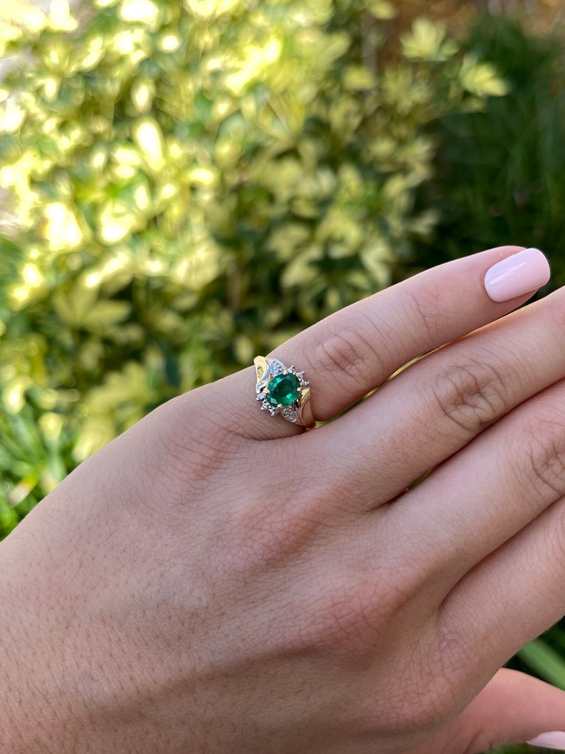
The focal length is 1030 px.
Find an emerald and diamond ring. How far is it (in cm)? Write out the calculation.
Location: (283, 391)
Edge pixels: (255, 357), (312, 427)
Size in the image = sqrt((312 - 255)^2 + (427 - 357)^2) = 90 px
Physical size ≈ 1.8 cm
Distance = focal length * physical size / size in the image = 1030 * 1.8 / 90 = 20.6 cm
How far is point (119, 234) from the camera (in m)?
0.274
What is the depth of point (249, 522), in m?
0.202
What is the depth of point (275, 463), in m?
0.207
